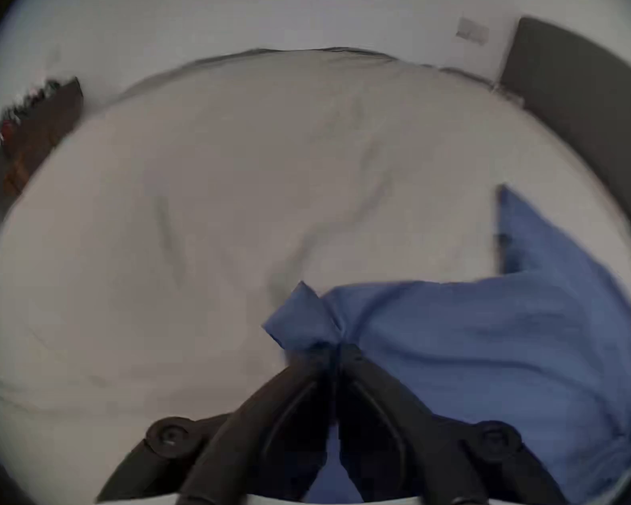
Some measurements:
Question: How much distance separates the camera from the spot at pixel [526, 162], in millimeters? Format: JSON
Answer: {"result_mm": 258}

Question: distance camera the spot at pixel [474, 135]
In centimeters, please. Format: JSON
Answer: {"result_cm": 27.5}

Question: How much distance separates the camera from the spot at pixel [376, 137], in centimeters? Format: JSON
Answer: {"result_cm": 23.5}

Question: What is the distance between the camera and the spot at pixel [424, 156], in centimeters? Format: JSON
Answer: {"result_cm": 22.0}

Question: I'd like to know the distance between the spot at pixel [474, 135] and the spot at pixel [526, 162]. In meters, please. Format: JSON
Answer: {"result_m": 0.116}

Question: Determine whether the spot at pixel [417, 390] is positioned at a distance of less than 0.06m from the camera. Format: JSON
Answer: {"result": false}

